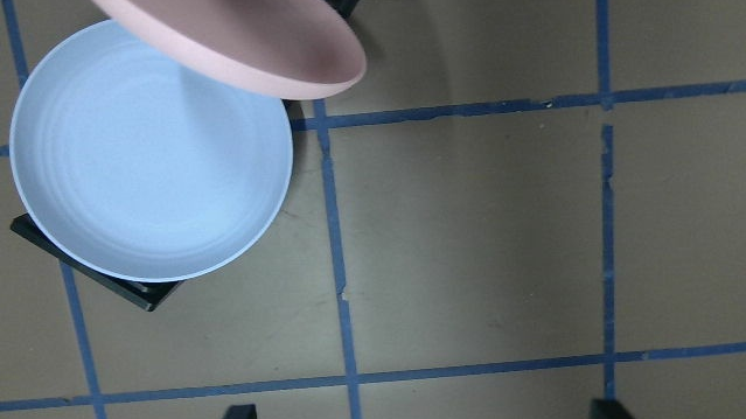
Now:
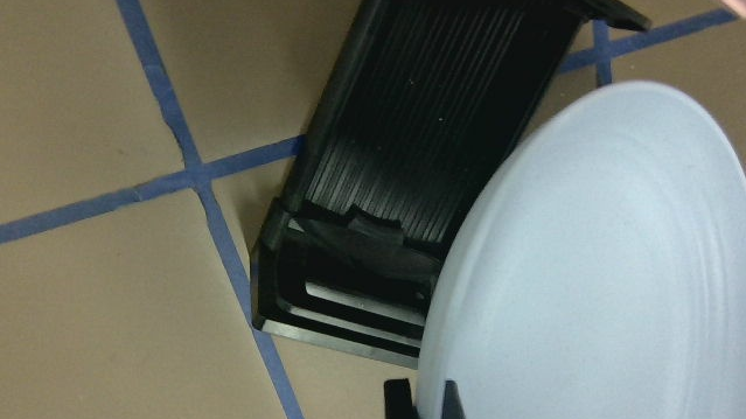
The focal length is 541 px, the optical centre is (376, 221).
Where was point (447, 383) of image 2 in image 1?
on the gripper
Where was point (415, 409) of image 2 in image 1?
on the gripper
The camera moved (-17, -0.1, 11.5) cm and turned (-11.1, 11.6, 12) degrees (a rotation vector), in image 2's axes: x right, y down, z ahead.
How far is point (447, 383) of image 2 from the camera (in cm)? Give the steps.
Same point in image 1: it moves with the camera, so can't triangulate
Depth by eye: about 15.1 cm
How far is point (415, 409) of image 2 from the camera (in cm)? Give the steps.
Same point in image 1: it moves with the camera, so can't triangulate
Depth by eye: about 14.0 cm
